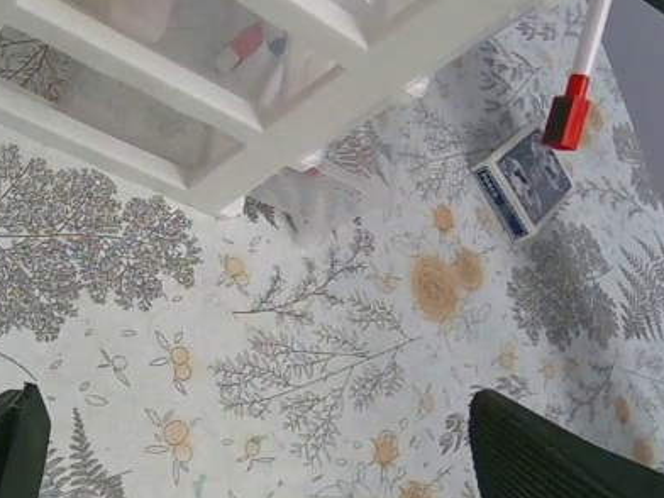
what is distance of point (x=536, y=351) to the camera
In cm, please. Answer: 53.2 cm
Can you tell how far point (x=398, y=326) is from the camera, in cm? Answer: 44.8 cm
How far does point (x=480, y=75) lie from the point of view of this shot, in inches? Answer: 23.7 in
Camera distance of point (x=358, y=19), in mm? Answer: 271 mm
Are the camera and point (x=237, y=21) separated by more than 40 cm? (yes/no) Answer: no
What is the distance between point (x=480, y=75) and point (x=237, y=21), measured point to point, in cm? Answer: 35.6 cm
